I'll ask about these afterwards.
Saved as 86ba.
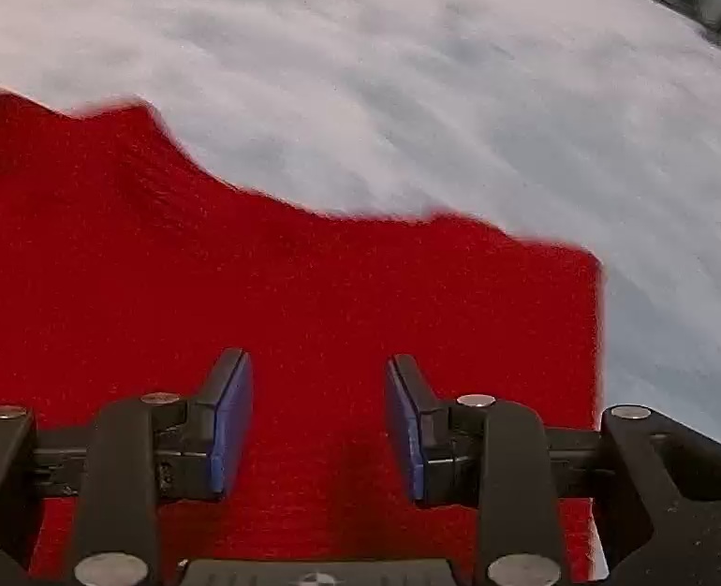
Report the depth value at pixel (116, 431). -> 8.8 cm
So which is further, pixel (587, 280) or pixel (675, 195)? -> pixel (675, 195)
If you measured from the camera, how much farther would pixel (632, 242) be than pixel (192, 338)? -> 9.3 cm
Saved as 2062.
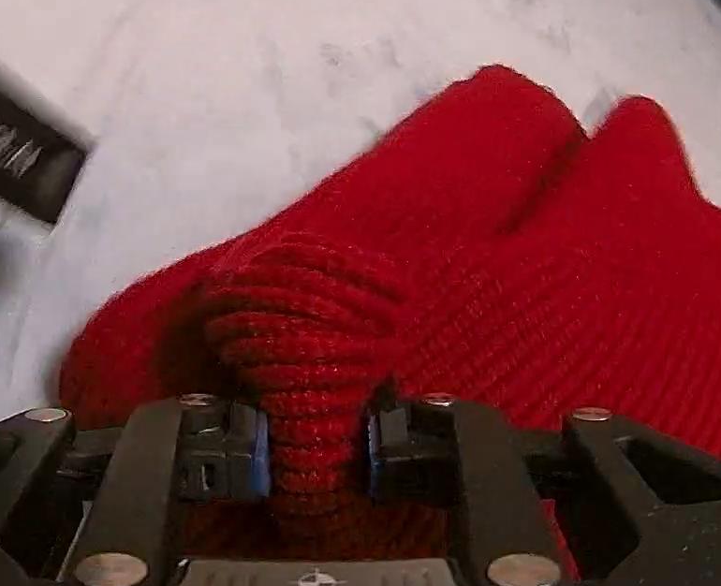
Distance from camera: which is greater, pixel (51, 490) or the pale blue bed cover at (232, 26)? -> the pale blue bed cover at (232, 26)
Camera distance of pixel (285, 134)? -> 27.0 cm
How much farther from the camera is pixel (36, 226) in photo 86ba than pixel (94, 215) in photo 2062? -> 7.2 cm
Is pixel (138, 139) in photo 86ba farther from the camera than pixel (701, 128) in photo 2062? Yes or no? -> no
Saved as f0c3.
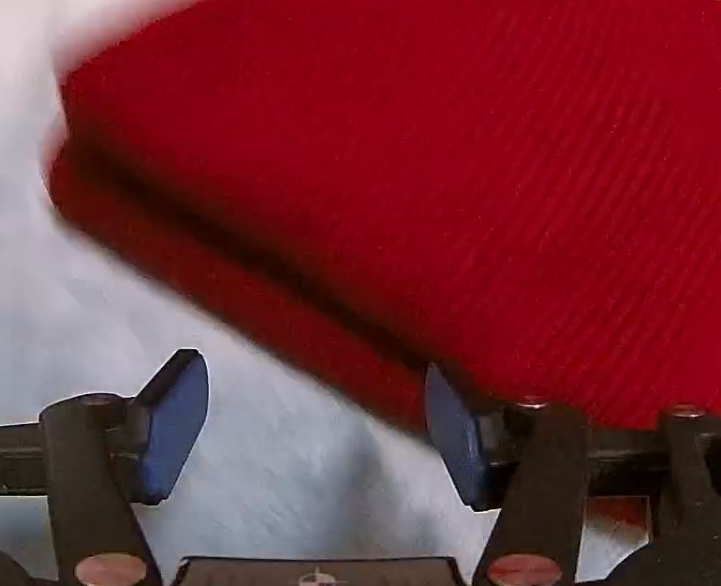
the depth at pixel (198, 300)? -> 23.9 cm
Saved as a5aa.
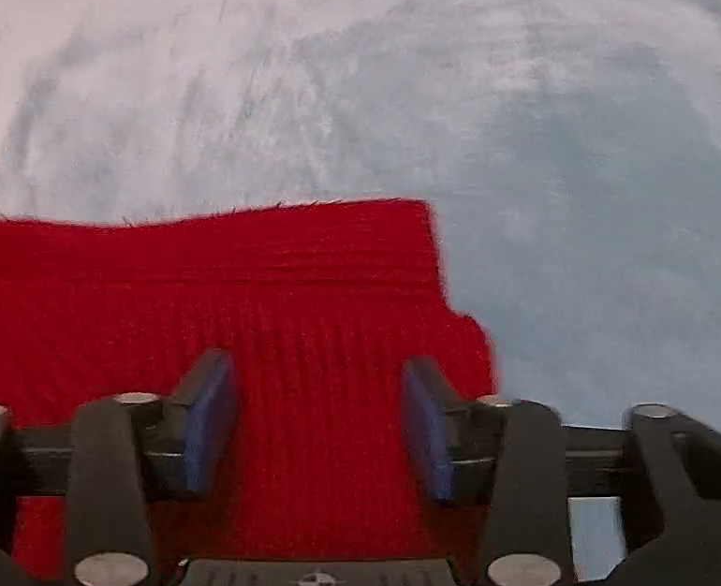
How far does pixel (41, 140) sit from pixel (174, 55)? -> 9.4 cm
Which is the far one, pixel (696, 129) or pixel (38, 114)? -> pixel (38, 114)
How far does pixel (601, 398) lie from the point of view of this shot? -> 22.9 cm
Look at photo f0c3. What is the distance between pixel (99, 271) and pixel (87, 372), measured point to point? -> 4.1 cm
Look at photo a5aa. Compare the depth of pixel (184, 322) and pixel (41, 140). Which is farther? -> pixel (41, 140)
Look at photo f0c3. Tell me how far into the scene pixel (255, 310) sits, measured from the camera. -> 23.6 cm
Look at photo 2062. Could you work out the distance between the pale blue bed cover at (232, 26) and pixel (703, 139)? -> 49.4 cm
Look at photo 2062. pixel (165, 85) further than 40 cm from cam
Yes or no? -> no
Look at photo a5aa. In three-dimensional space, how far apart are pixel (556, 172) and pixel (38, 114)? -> 28.2 cm
